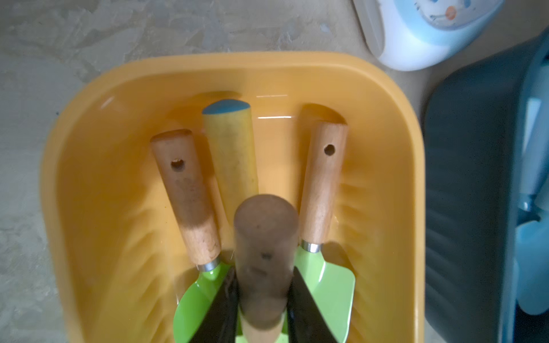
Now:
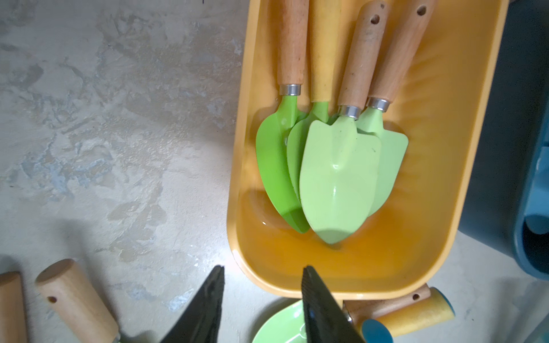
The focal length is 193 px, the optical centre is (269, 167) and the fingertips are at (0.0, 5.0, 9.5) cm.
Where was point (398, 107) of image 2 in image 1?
[340, 227]
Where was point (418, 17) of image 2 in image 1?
[327, 158]
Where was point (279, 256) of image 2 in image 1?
out of view
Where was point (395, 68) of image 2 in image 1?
[317, 212]
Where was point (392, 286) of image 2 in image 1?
out of view
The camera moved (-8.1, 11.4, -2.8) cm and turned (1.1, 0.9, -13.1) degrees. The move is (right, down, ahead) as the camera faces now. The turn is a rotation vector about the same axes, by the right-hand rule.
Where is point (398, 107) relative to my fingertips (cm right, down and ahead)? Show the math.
Same point in image 1: (340, 227)
Lens distortion: small
With the camera's turn undone = (340, 227) rotated by (-1.1, -0.9, 13.1) degrees = (321, 245)
Disparity in y = 245 - 107 = 138 px
Pixels from centre = 245 - 167 = 78 px
Depth = (focal length * move down - pixels from centre * move ahead) / disparity = (193 * 11.4 - 78 * (-2.8)) / 138 = (2200.2 - (-218.4)) / 138 = 2418.6 / 138 = 17.5 cm
Right of the camera ≈ 11.8 cm
Down from the camera ≈ -5.2 cm
From the fingertips = (right, down, depth) - fingertips = (11.8, -5.2, 17.5) - (0.0, 5.0, 9.5) = (11.8, -10.2, 8.0) cm
Between the fingers? no
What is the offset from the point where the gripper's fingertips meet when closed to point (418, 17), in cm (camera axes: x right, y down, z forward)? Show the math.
Same point in image 1: (327, 158)
Lens distortion: small
With the camera's turn undone = (327, 158) rotated by (-1.1, -0.9, 13.1) degrees = (324, 175)
Disparity in y = 175 - 17 = 158 px
Pixels from centre = 175 - 167 = 8 px
Depth = (focal length * move down - pixels from centre * move ahead) / disparity = (193 * 11.4 - 8 * (-2.8)) / 158 = (2200.2 - (-22.4)) / 158 = 2222.6 / 158 = 14.1 cm
Right of the camera ≈ 11.0 cm
Down from the camera ≈ -10.4 cm
From the fingertips = (right, down, depth) - fingertips = (11.0, -10.4, 14.1) - (0.0, 5.0, 9.5) = (11.0, -15.4, 4.6) cm
Between the fingers? no
